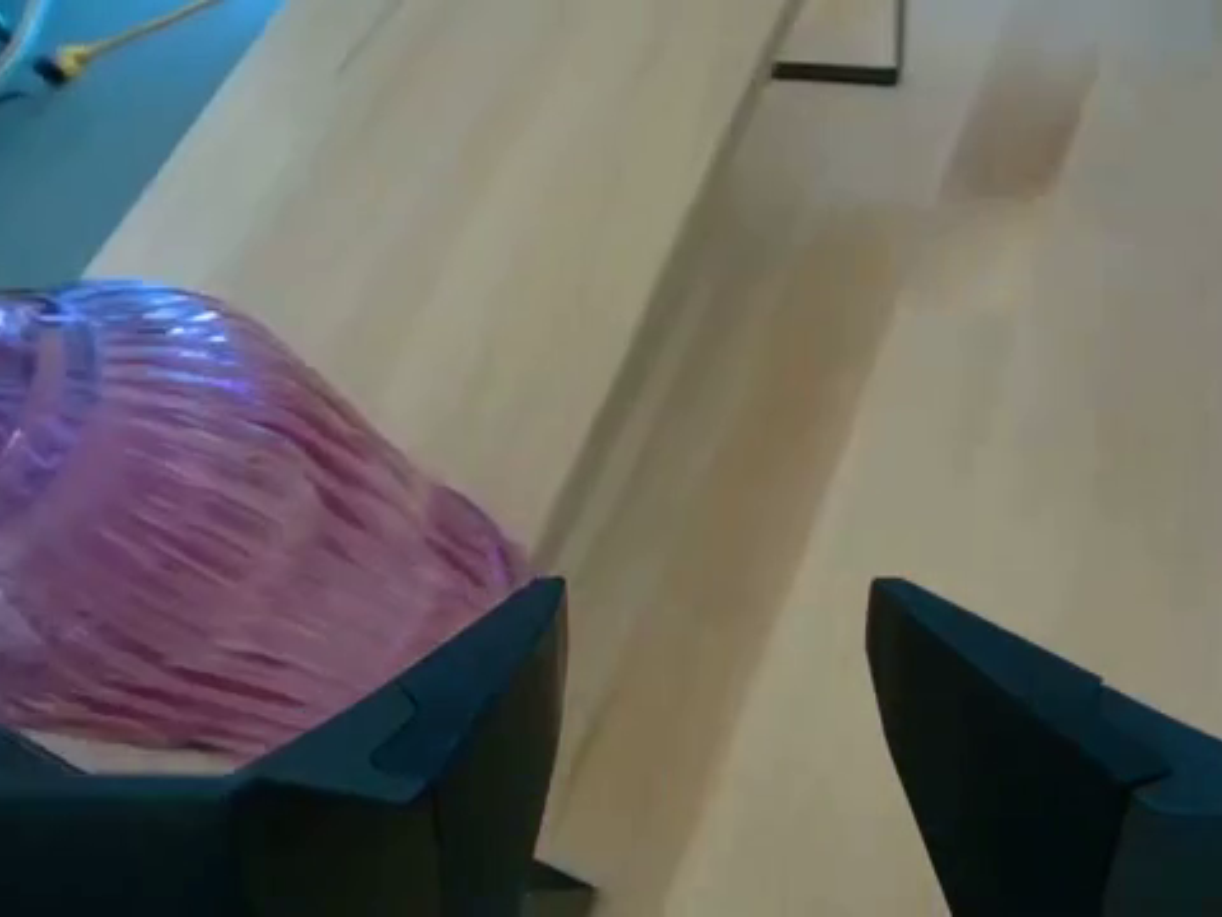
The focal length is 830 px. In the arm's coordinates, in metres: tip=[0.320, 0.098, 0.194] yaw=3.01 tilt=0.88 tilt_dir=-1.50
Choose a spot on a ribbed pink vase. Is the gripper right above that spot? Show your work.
Ribbed pink vase: pixel (52, 449)
Where the gripper would land: (812, 800)
Error right in the picture ~ -0.102 m
Error up in the picture ~ 0.029 m
Picture right, in the arm's axes = (cos(yaw), sin(yaw)) = (cos(3.01), sin(3.01)) = (-0.991, 0.131)
Picture up, in the arm's axes = (-sin(yaw), cos(yaw)) = (-0.131, -0.991)
Move = error right * picture right + error up * picture up = -0.102 * (-0.991, 0.131) + 0.029 * (-0.131, -0.991) = (0.097, -0.042) m
New position = tip + move = (0.320, 0.098) + (0.097, -0.042) = (0.417, 0.056) m
Length of the move = sqrt(0.097**2 + (-0.042)**2) = 0.106 m
Lined up (within 0.02 m)? 0.106 >= 0.02, so no
